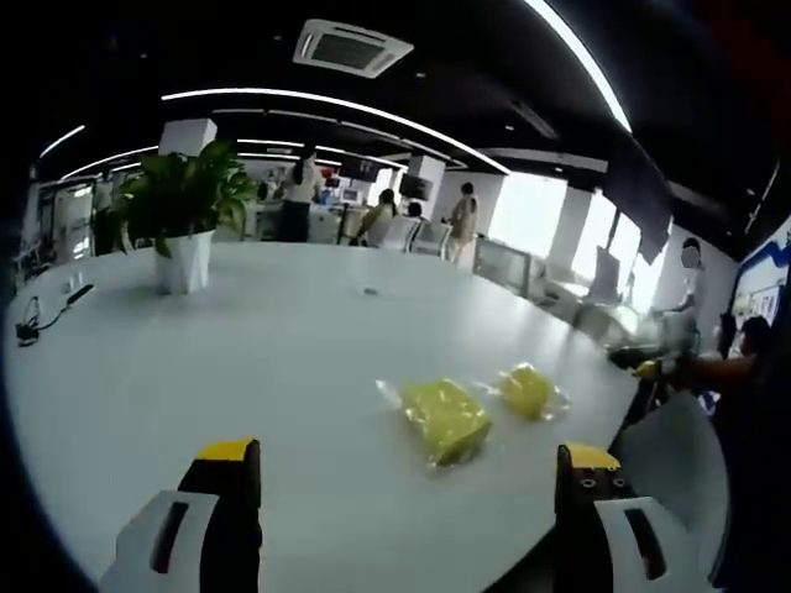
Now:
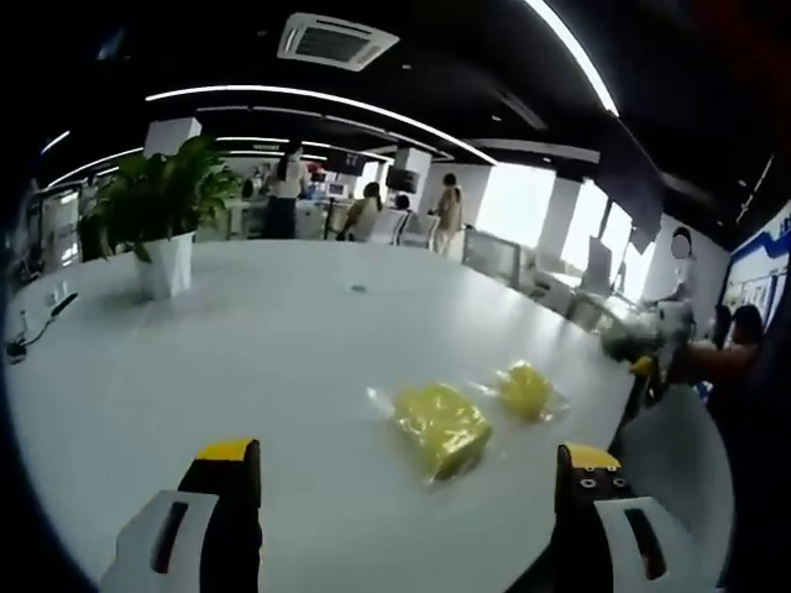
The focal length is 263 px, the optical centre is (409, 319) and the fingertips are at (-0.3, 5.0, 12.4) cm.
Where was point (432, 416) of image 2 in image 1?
[436, 407]
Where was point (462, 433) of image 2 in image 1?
[464, 424]
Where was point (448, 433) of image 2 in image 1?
[450, 423]
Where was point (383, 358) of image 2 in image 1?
[392, 357]
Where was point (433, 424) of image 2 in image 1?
[436, 414]
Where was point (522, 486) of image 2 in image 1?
[520, 479]
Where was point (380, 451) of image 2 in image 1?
[385, 443]
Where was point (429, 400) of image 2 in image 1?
[434, 393]
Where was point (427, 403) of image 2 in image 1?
[431, 395]
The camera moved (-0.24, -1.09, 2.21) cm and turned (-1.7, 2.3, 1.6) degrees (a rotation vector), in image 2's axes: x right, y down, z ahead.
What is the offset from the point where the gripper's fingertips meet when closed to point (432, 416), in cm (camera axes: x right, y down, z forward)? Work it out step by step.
Same point in image 1: (436, 407)
Lens distortion: small
Corrected for the turn = (436, 407) rotated by (1.7, -2.3, -1.6) degrees = (427, 397)
Disparity in y = 397 - 416 = -19 px
Pixels from centre = 397 - 319 = 78 px
Depth = (focal length * move down - pixels from centre * move ahead) / disparity = (263 * (-1.09) - 78 * 2.21) / (-19) = (-286.67 - 172.38) / (-19) = -459.05 / (-19) = 24.2 cm
Right of the camera ≈ 2.3 cm
Down from the camera ≈ 9.4 cm
Offset = (right, down, depth) - fingertips = (2.3, 9.4, 24.2) - (-0.3, 5.0, 12.4) = (2.6, 4.4, 11.8) cm
Between the fingers? no
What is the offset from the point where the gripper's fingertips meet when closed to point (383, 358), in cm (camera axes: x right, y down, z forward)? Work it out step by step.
Same point in image 1: (392, 357)
Lens distortion: small
Corrected for the turn = (392, 357) rotated by (1.7, -2.3, -1.6) degrees = (382, 350)
Disparity in y = 350 - 358 = -8 px, too small to triangulate
Depth ≈ 38.1 cm
Right of the camera ≈ -3.7 cm
Down from the camera ≈ 5.8 cm
Offset = (right, down, depth) - fingertips = (-3.7, 5.8, 38.1) - (-0.3, 5.0, 12.4) = (-3.4, 0.8, 25.7) cm
Between the fingers? no
